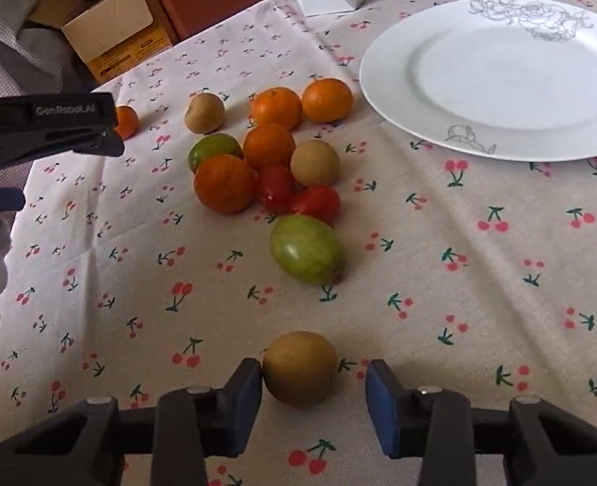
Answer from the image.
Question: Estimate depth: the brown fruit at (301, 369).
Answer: Close to 13.5 centimeters.

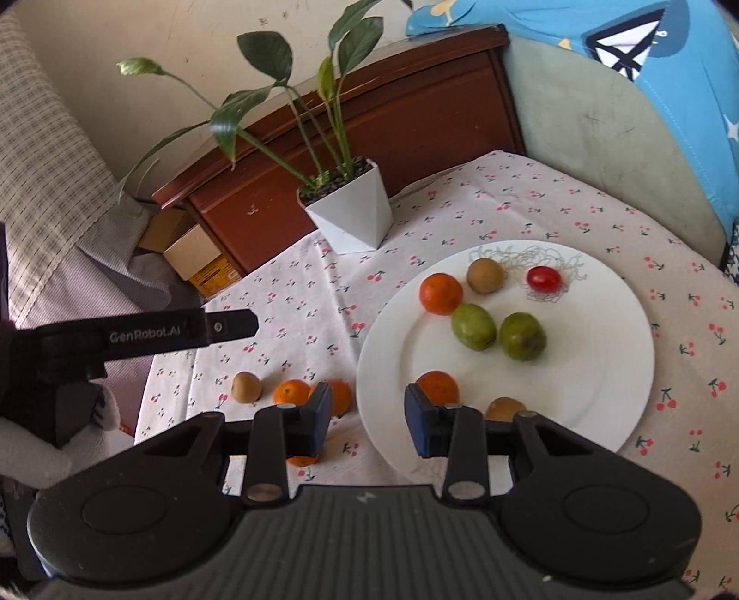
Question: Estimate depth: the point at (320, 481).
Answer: Close to 21.3 centimeters.

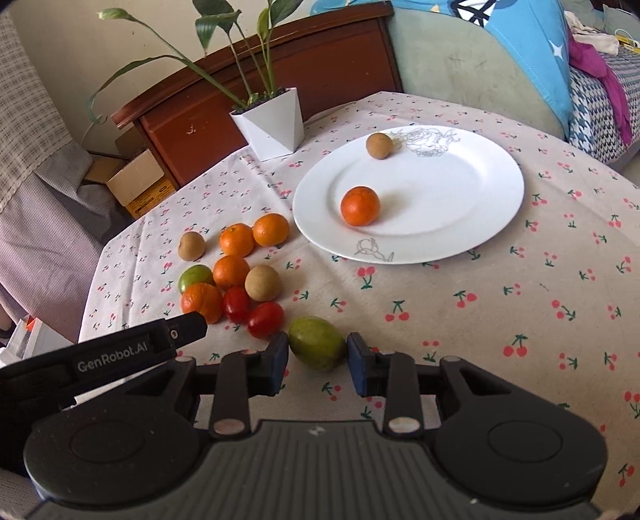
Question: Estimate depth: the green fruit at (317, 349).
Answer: Close to 13.4 centimeters.

